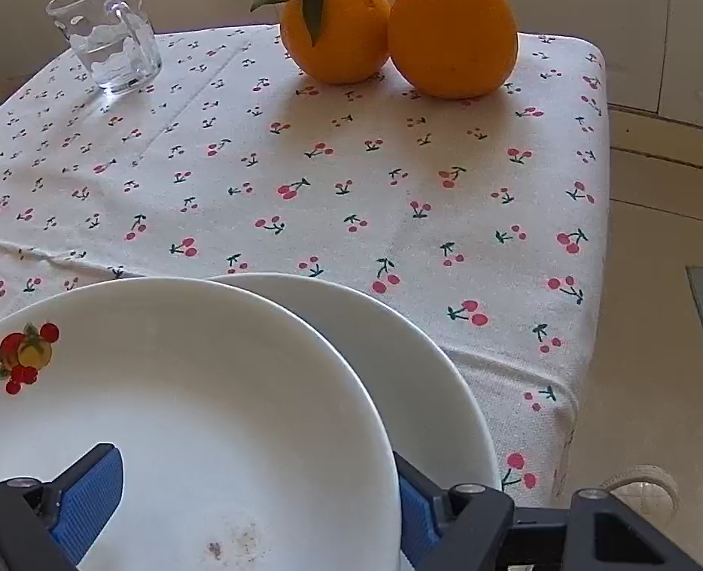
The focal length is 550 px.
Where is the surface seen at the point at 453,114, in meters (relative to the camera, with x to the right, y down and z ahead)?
(0.065, -0.104, 0.329)

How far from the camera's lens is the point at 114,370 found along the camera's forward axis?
0.162m

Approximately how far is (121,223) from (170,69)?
0.201 m

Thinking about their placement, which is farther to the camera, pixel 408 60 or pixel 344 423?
pixel 408 60

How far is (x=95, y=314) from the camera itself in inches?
6.33

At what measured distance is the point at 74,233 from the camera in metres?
0.315

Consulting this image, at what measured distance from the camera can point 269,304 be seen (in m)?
0.150

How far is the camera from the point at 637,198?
998mm

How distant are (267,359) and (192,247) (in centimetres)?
15.5

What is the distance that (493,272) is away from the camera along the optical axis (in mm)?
245

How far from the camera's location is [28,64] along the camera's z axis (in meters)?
1.536

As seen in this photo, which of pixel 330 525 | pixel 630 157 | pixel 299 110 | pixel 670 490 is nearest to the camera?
pixel 330 525

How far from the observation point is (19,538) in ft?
0.205

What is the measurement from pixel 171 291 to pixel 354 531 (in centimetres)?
8.6

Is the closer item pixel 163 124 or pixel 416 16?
pixel 416 16

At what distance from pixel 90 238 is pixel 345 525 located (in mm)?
256

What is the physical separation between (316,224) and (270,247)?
2.6 cm

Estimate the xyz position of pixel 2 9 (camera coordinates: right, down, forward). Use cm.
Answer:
(-103.4, -90.5, 135.2)

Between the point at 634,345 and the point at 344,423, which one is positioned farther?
the point at 634,345

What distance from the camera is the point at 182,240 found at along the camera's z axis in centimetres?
29.2

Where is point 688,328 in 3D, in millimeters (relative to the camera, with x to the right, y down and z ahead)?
(562, 57, 804)

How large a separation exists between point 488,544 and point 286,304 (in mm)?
128

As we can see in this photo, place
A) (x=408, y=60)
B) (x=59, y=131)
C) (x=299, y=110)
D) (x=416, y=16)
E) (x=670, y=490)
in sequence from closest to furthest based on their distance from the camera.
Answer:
1. (x=416, y=16)
2. (x=408, y=60)
3. (x=299, y=110)
4. (x=59, y=131)
5. (x=670, y=490)
